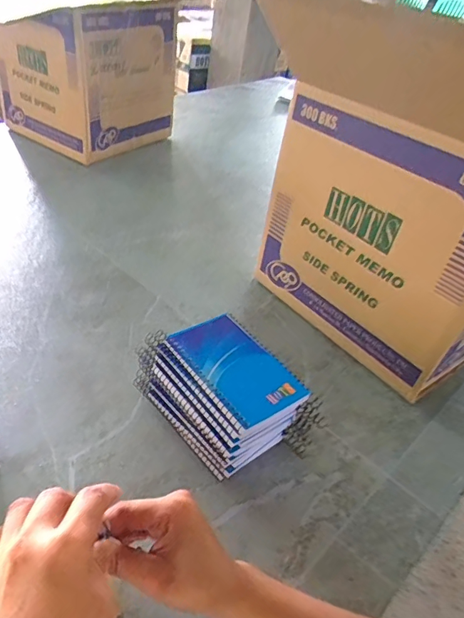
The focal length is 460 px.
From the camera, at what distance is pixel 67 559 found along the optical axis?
0.218 m

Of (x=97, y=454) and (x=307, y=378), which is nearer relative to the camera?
(x=97, y=454)

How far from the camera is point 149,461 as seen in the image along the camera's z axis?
1.504 feet

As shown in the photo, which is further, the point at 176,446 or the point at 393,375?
the point at 393,375

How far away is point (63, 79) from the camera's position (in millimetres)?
933

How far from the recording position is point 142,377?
1.665ft

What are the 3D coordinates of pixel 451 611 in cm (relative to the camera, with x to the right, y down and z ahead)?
(57.4, 79.7, 123.2)

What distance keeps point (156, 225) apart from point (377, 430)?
0.521m

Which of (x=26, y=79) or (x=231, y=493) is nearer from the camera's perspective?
(x=231, y=493)

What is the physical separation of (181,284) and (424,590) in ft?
3.739

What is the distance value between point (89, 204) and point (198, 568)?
72.9cm

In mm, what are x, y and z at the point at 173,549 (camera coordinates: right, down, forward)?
(-39, 158, 296)

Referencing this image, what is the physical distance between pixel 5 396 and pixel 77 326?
0.131 meters

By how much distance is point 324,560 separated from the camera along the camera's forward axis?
1.357 feet

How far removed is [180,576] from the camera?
0.292m

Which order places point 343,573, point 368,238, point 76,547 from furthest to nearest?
point 368,238, point 343,573, point 76,547

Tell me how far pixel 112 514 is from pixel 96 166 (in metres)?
0.888

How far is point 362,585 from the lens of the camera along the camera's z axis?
403 millimetres

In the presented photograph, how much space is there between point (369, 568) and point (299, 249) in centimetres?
37.9

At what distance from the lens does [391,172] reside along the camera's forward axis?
478 millimetres

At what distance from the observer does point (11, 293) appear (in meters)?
0.626

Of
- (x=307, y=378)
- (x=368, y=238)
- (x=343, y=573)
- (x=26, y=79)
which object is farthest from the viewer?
(x=26, y=79)

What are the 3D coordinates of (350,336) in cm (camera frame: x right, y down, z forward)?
(15.3, 3.6, 60.5)
